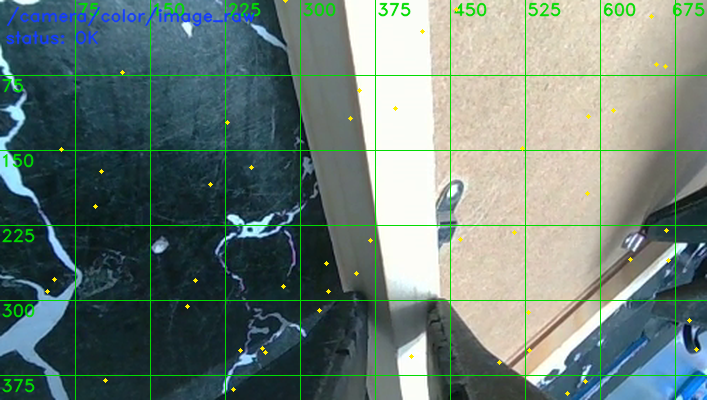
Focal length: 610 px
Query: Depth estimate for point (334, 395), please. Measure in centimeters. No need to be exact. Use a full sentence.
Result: The camera sees point (334, 395) at a depth of 9 cm.
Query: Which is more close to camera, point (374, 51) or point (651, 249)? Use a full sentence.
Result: Comparing point (374, 51) and point (651, 249), the smaller distance from the camera belongs to point (374, 51).
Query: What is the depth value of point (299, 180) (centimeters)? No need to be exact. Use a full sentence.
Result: Point (299, 180) is at a depth of 12 cm.
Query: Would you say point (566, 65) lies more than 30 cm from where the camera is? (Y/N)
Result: N
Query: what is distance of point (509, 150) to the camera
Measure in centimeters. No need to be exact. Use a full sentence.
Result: The z-distance from the camera to point (509, 150) is 15 cm.
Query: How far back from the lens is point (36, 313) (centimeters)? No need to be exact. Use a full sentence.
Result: The camera sees point (36, 313) at a depth of 10 cm.
